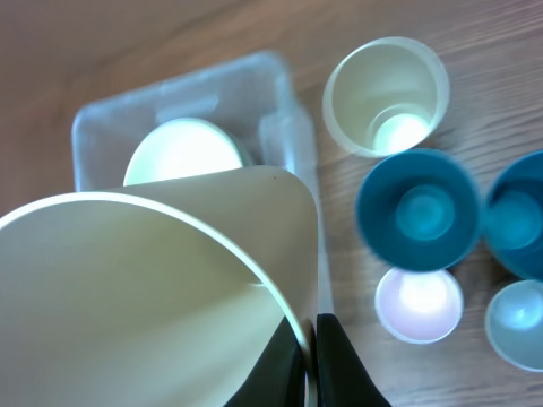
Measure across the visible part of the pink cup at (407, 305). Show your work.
True size: about 7.9 cm
Opposite edges: (374, 305), (463, 307)
Apparent size = sqrt((463 - 374)^2 + (307 - 305)^2) = 89 px
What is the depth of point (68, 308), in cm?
11.5
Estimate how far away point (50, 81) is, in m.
0.652
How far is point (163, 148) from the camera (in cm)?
45.7
